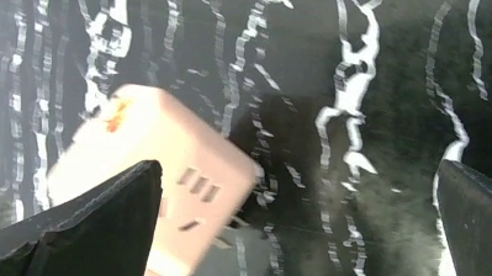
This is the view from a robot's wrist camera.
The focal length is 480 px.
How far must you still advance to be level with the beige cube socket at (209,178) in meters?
0.019 m
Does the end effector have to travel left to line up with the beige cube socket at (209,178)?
yes
